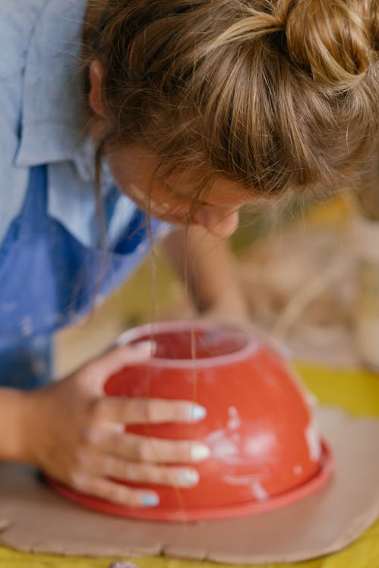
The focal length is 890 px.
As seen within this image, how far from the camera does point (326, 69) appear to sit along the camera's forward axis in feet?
1.98

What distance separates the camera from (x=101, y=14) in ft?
2.35

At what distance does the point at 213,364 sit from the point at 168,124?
294 millimetres

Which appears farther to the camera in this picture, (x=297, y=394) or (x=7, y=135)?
(x=297, y=394)

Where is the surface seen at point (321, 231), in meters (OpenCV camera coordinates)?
(0.28, -0.11, 1.89)

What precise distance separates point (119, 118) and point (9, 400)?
309 millimetres

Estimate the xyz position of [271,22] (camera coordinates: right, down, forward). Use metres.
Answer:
(0.06, -0.18, 0.61)

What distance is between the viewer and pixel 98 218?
0.89m

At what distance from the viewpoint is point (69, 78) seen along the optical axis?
782 millimetres

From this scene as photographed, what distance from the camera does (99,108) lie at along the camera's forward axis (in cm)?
73

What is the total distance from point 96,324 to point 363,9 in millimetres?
1608

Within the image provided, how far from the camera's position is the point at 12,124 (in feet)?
2.54

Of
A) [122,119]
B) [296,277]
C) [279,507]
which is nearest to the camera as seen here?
[122,119]

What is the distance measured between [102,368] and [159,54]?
33 cm

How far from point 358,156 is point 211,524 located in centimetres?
36

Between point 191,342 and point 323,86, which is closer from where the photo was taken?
point 323,86

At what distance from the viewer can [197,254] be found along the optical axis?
1123 millimetres

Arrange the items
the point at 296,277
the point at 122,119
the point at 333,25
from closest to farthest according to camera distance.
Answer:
the point at 333,25 < the point at 122,119 < the point at 296,277

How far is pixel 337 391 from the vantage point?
43.9 inches

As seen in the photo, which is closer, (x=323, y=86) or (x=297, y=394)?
(x=323, y=86)

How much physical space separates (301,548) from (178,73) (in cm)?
42

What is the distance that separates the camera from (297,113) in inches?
24.7

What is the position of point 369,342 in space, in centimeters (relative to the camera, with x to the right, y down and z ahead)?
(24, 8, 117)
